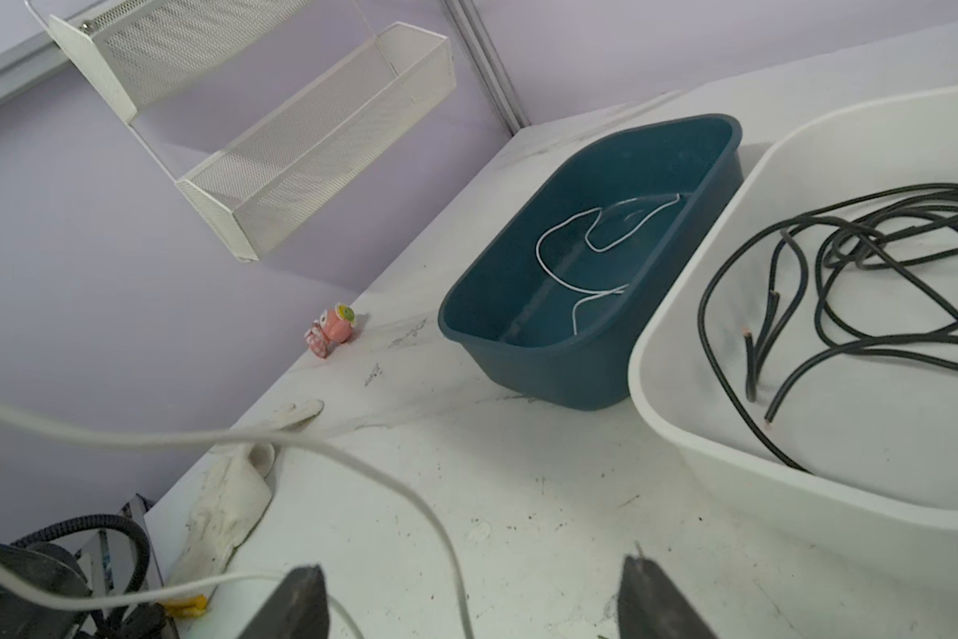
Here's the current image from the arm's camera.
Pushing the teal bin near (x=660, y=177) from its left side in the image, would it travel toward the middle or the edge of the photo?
the edge
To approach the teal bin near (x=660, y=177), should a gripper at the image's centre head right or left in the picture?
right
